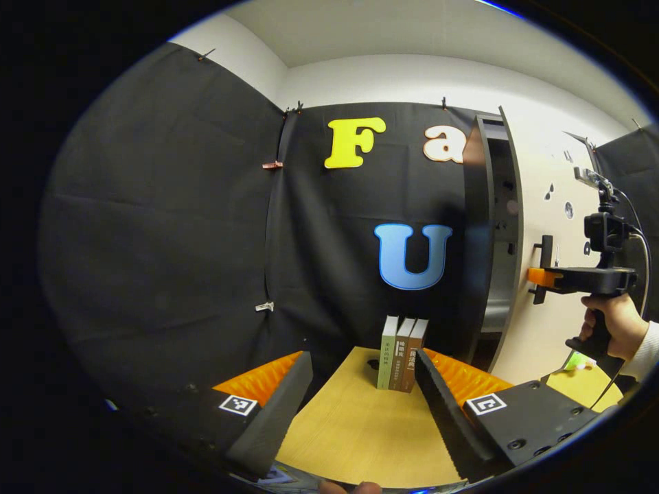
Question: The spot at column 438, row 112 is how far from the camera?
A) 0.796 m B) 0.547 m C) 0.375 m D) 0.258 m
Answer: A

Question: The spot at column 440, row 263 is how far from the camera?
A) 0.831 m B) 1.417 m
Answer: A

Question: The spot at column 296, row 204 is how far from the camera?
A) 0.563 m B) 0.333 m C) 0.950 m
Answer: C

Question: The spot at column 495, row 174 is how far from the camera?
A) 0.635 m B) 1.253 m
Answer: A

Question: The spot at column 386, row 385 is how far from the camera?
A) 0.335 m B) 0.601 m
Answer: B

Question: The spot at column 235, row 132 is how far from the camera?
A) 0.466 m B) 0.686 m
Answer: B

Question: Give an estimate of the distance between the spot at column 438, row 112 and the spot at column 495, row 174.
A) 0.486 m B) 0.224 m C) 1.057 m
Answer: A

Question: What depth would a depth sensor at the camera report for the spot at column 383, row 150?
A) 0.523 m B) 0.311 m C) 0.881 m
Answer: C

